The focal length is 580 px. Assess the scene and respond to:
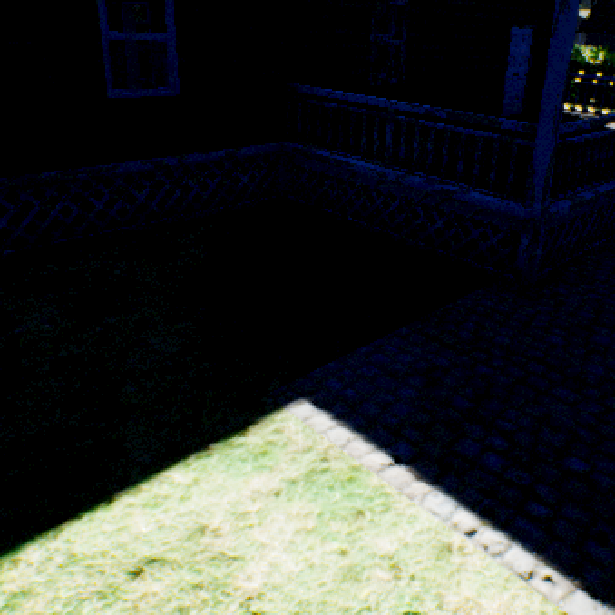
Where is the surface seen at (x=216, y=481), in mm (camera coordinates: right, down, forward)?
(-600, 1204, 4407)

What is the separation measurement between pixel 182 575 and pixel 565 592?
2.26 m

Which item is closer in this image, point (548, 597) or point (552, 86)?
point (548, 597)

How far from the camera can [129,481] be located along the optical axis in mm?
4445

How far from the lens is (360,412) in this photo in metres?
5.03

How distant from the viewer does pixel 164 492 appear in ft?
14.2

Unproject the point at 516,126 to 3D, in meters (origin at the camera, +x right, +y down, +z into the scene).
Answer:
(2.55, -2.21, 6.57)

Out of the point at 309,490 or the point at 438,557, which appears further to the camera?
the point at 309,490

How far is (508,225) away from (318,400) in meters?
3.65

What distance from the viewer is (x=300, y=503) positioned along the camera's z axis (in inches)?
165

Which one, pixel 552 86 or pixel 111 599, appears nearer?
pixel 111 599

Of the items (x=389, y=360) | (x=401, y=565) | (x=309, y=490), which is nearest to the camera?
(x=401, y=565)

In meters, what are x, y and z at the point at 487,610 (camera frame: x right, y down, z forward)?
(1.05, 1.71, 3.42)

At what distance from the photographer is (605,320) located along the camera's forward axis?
6.41 metres

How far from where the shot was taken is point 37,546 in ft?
13.1

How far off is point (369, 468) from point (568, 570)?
149cm

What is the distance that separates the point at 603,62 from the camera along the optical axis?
24529 mm

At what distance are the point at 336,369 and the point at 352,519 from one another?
5.88ft

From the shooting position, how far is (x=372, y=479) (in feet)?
14.3

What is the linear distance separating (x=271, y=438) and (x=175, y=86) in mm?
5855

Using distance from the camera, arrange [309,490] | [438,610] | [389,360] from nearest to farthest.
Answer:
[438,610]
[309,490]
[389,360]

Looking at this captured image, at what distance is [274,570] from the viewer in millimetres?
3735

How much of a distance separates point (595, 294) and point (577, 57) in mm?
24395
